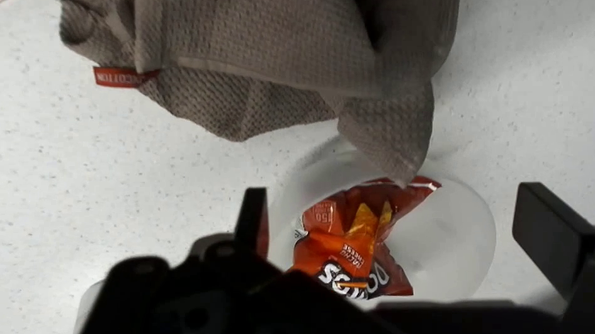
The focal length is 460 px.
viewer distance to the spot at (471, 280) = 45.6 cm
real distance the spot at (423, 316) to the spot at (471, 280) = 39.9 cm
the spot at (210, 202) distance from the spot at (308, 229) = 8.5 cm
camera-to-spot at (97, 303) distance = 9.8 cm
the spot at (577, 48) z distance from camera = 36.9 cm
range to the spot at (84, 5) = 26.4 cm
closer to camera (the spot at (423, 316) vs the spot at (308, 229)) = The spot at (423, 316)
